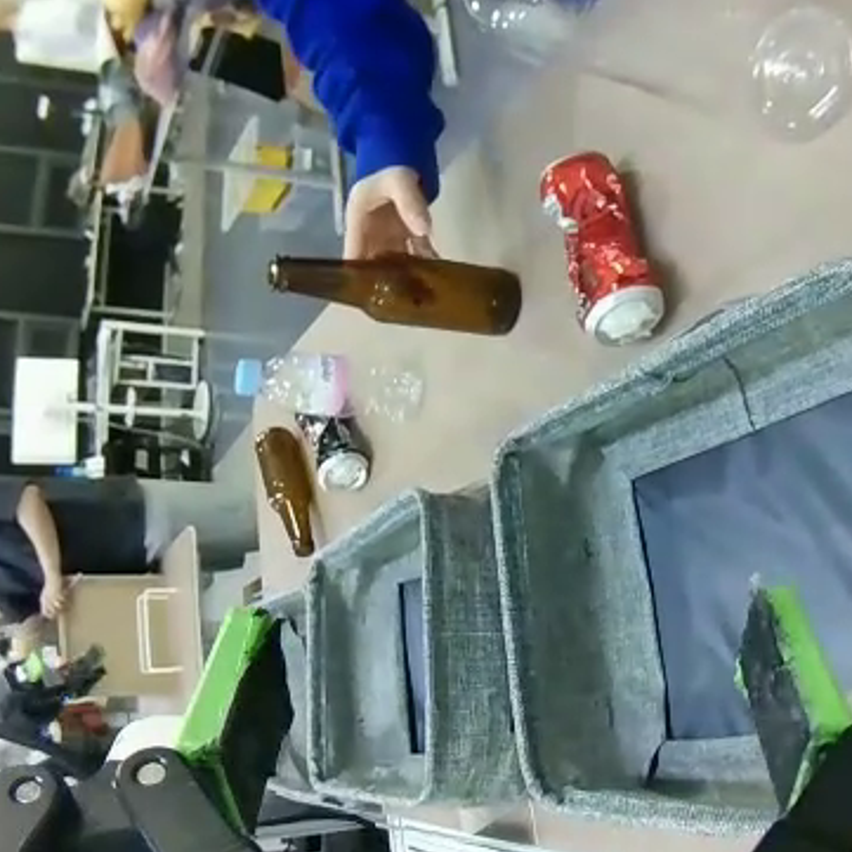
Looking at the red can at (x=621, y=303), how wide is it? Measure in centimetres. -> Approx. 4.6 centimetres.
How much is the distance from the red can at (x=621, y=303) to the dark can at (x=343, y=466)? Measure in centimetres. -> Approx. 48.6 centimetres.
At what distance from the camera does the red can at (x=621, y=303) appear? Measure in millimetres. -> Approx. 494 millimetres.
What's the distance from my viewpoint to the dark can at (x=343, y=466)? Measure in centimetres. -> Approx. 90.0 centimetres.
